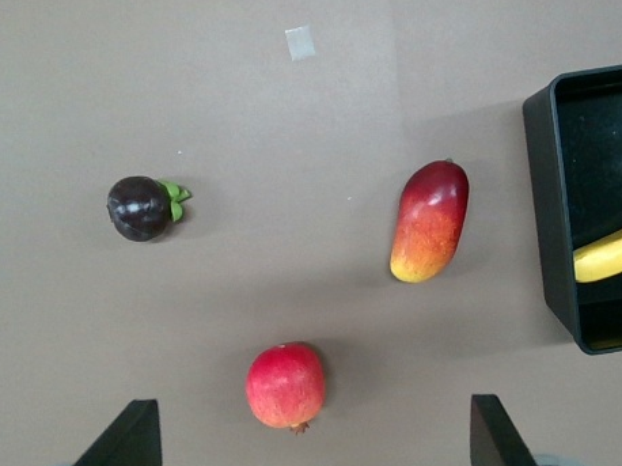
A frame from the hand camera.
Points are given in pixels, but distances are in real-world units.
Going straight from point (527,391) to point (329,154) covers 33 cm.
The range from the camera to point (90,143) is 54 cm.
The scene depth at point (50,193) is 55 cm.
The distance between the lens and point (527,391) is 55 cm.
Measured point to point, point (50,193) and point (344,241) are 30 cm apart.
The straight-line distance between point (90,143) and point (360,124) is 27 cm.
